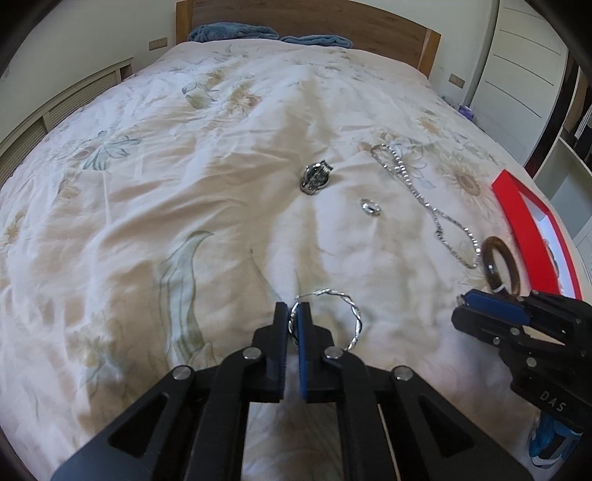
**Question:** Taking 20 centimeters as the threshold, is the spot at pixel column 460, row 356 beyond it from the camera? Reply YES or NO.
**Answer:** NO

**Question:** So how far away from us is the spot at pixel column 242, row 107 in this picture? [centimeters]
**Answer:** 27.7 centimeters

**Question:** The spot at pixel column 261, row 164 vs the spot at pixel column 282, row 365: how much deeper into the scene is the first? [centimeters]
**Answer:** 9.8 centimeters

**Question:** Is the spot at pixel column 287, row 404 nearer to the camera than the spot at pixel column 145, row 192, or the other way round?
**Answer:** the spot at pixel column 287, row 404

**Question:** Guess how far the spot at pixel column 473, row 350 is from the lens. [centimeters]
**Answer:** 11.5 centimeters

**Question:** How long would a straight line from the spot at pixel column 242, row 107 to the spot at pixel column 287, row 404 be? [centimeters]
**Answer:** 34.4 centimeters

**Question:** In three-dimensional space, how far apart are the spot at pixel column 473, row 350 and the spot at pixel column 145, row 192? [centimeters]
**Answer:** 27.5 centimeters

